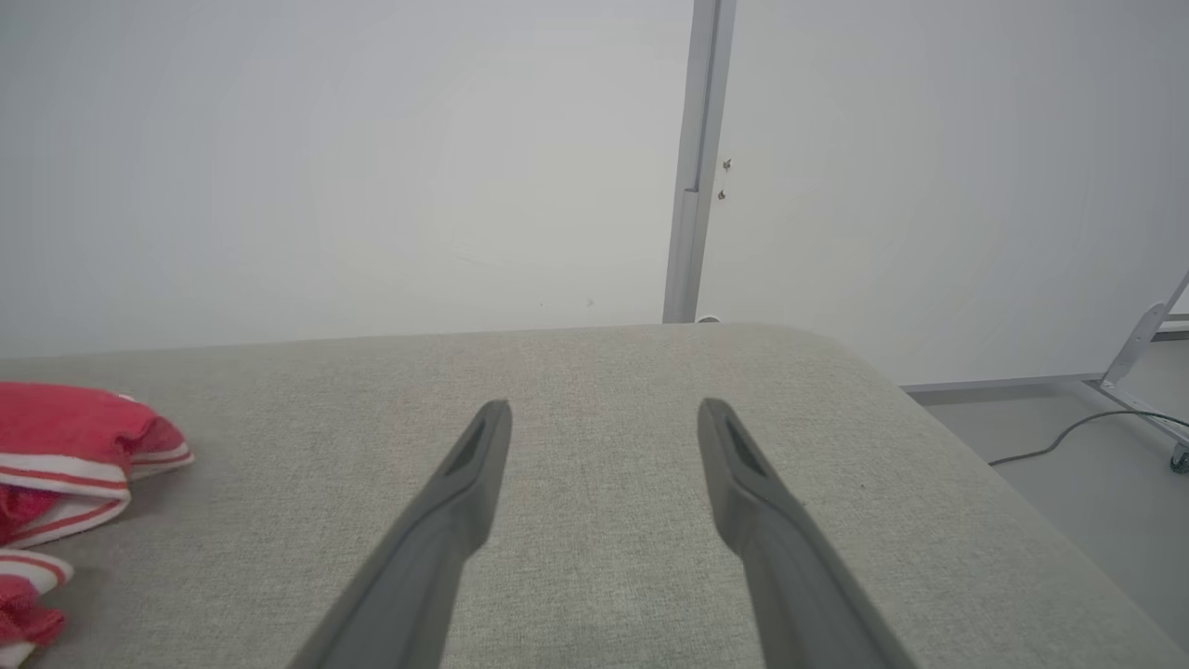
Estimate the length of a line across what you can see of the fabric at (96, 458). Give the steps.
True span ≈ 6.8 cm
Edge pixels: (96, 389), (96, 524)
Span in the image = 524 - 389 = 135 px
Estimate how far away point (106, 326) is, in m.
0.534
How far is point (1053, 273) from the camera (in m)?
0.862
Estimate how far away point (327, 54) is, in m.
0.455
